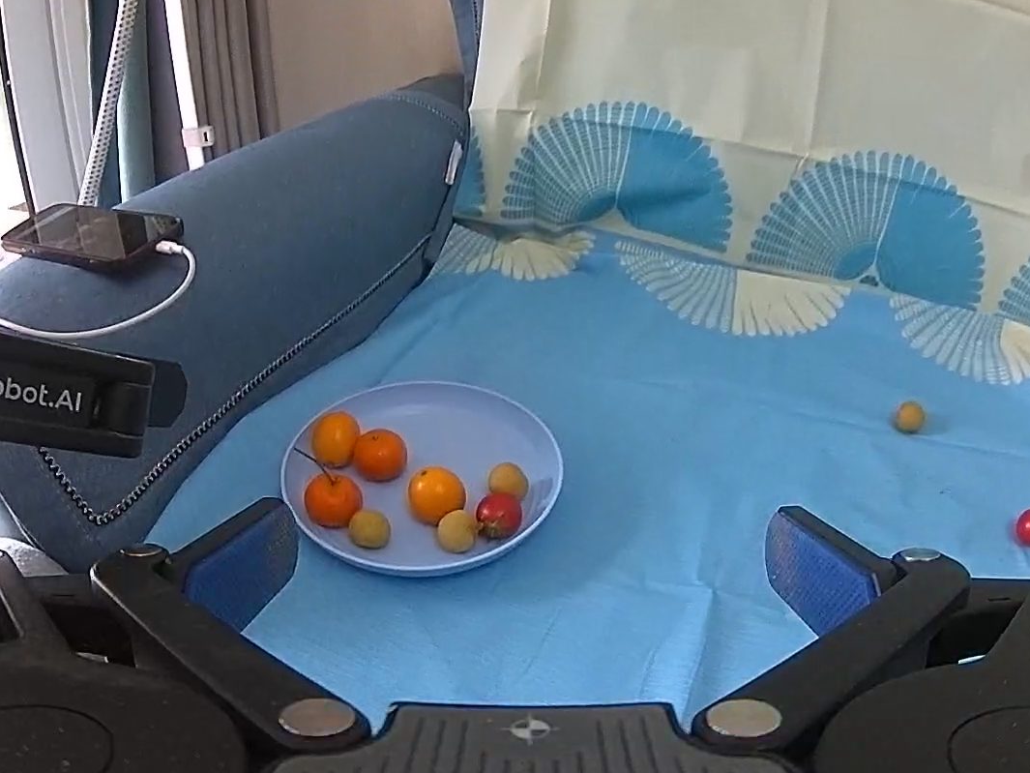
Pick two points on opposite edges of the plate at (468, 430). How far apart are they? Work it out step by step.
Actual size ~ 19.6 cm
Edges: (281, 479), (561, 479)
Size in pixels = 561 - 281 = 280 px
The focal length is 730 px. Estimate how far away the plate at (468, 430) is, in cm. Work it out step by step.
Distance from the camera = focal length * actual size / size in pixels = 730 * 19.6 / 280 = 51.1 cm
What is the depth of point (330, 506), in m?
0.458
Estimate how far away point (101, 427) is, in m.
0.139
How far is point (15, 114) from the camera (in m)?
0.957
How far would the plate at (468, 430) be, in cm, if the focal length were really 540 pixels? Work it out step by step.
Distance from the camera = focal length * actual size / size in pixels = 540 * 19.6 / 280 = 37.8 cm
